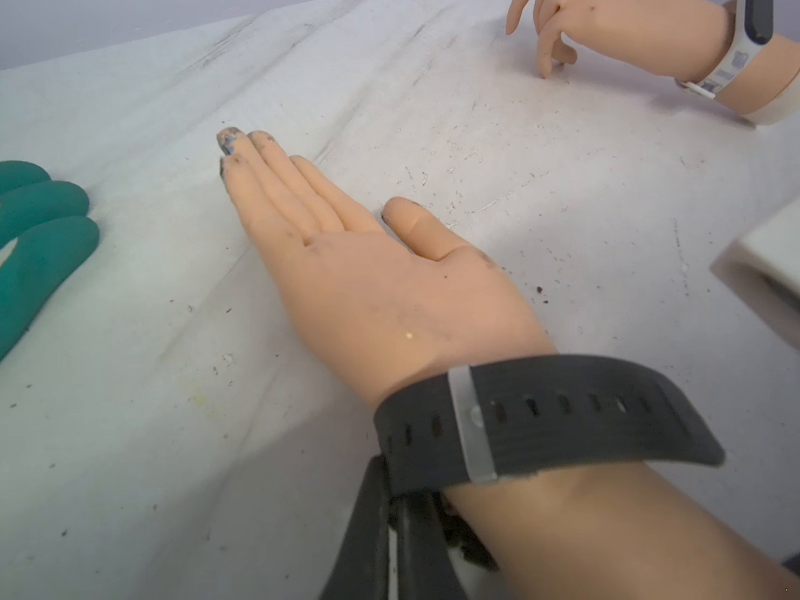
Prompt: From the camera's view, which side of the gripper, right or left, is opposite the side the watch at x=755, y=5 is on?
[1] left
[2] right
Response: [1] left

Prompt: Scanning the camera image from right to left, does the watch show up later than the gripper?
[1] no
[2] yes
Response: [1] no

